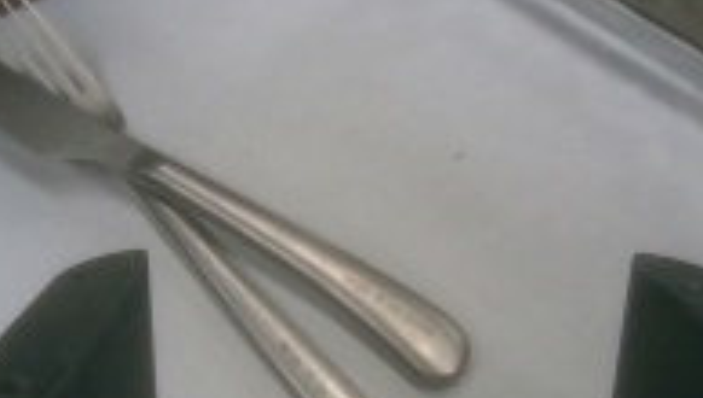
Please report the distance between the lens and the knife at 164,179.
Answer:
23.5 cm, roughly.
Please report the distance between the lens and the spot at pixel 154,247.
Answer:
23.3 cm, roughly.
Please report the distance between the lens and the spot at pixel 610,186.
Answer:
23.2 cm, roughly.
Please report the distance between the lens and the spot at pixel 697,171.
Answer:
23.2 cm, roughly.
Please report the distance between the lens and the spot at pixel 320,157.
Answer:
24.7 cm, roughly.
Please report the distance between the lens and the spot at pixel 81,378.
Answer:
7.5 cm, roughly.
